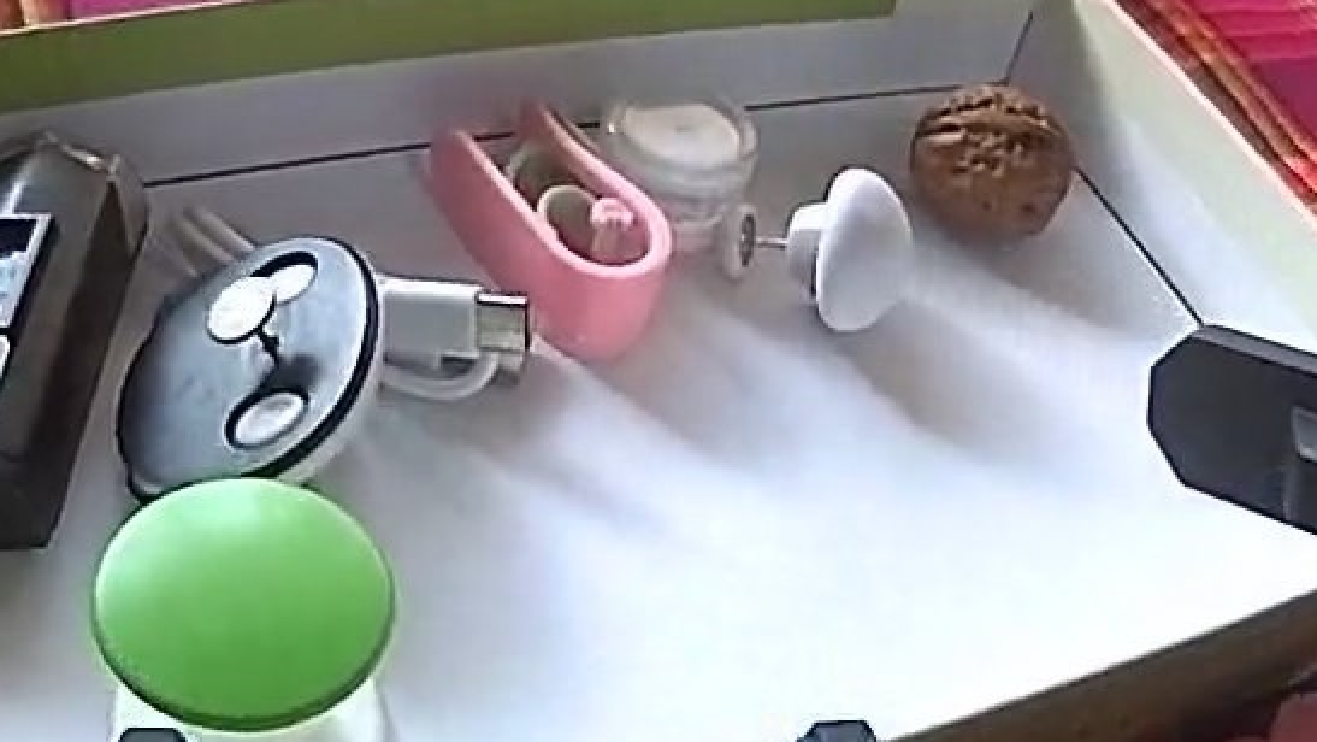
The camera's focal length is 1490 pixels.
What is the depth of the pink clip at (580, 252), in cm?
24.5
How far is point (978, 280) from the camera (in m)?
0.256
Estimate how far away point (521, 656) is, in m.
0.195
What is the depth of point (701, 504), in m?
0.216
